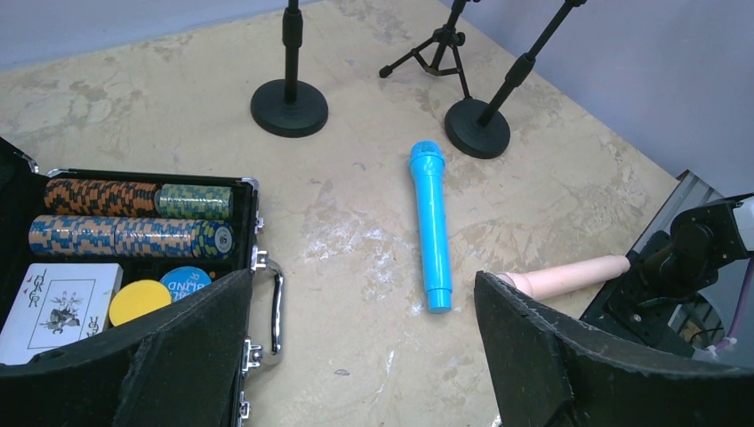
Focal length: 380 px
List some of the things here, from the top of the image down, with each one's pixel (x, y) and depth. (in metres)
- black tripod: [446, 36], 0.604 m
- black tripod: [289, 107], 0.538 m
- black round-base stand: [307, 115], 0.540 m
- black round-base stand: [463, 127], 0.593 m
- black tripod: [477, 128], 0.599 m
- blue toy microphone: [426, 160], 0.501 m
- poker chip: [71, 197], 0.365 m
- poker chip: [172, 200], 0.388 m
- poker chip: [52, 235], 0.341 m
- pink toy microphone: [541, 285], 0.436 m
- yellow round disc: [137, 299], 0.346 m
- playing card deck: [55, 305], 0.326 m

